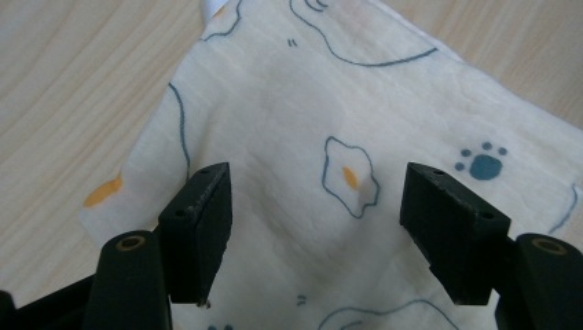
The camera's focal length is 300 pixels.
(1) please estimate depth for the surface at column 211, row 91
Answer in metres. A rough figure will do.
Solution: 0.12
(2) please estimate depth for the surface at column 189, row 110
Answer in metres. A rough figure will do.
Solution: 0.11
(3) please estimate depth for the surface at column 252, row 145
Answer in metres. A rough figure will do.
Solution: 0.11
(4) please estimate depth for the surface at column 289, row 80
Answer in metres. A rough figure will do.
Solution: 0.13
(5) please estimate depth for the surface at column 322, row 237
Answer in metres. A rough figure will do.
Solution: 0.11
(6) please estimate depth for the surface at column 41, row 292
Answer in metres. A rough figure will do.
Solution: 0.12
